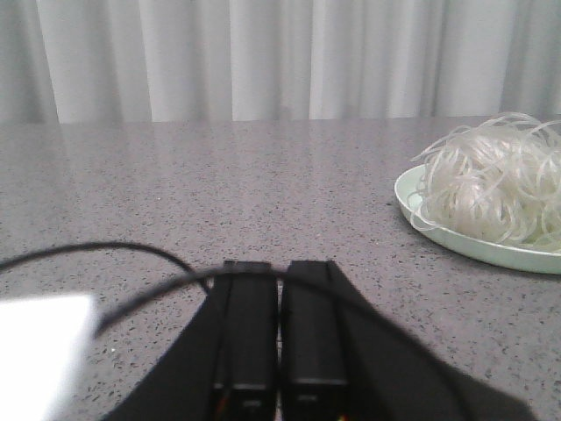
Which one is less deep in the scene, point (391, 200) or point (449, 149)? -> point (449, 149)
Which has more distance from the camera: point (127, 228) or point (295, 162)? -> point (295, 162)
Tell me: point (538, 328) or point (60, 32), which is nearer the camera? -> point (538, 328)
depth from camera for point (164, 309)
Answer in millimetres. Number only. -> 256
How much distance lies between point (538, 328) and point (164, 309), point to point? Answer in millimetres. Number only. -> 208
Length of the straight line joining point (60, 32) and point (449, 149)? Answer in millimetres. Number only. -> 620
